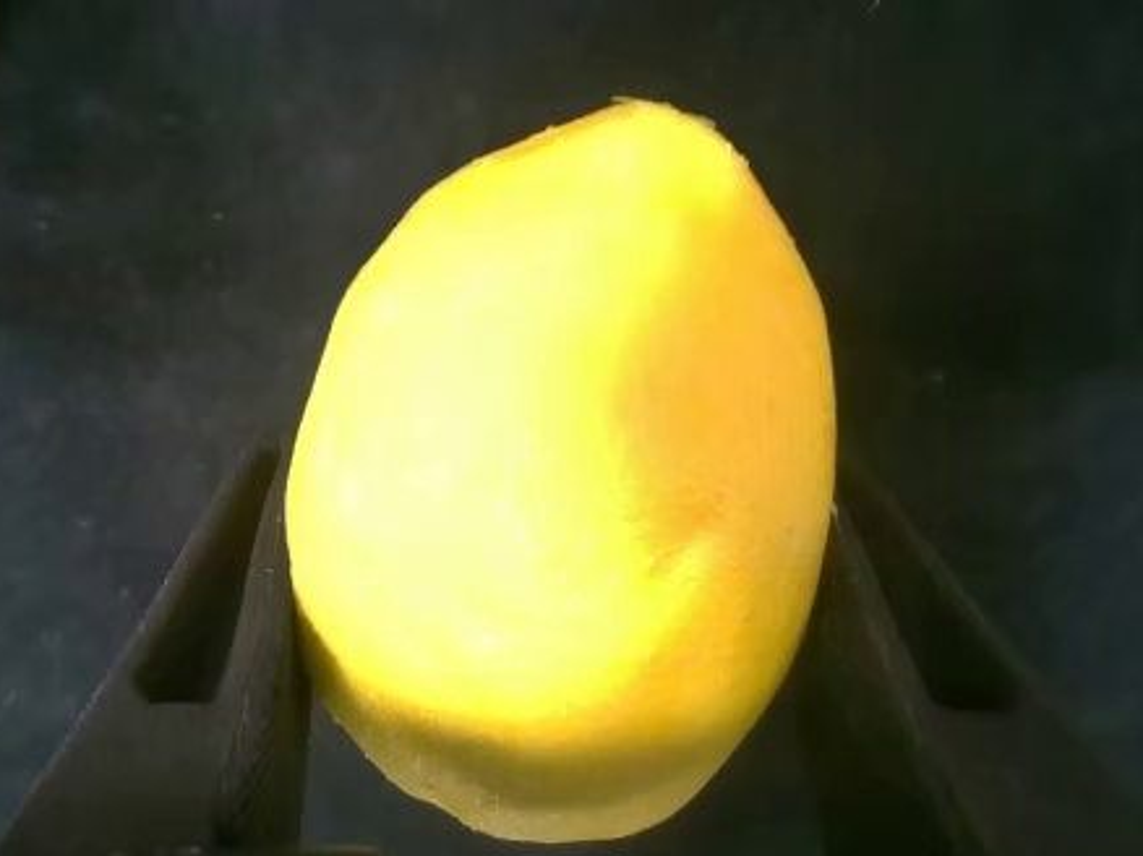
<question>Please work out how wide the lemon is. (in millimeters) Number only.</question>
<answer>62</answer>
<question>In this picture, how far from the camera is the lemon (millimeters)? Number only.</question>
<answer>82</answer>
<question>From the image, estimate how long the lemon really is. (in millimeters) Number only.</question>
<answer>89</answer>
